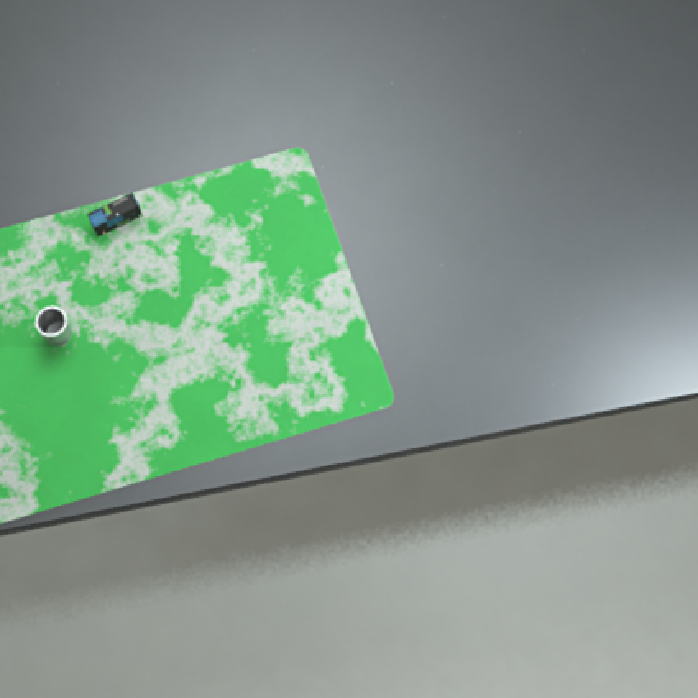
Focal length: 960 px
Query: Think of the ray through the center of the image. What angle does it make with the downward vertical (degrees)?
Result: 18
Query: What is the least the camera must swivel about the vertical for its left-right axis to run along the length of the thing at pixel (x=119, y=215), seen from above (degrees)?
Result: 29
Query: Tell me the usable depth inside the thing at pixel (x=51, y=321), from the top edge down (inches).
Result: 1.5
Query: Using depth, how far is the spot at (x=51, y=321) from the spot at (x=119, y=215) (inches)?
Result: 5.4
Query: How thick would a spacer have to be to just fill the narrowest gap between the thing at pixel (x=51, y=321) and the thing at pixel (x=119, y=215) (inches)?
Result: 4.0
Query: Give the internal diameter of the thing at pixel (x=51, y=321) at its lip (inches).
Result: 1.1
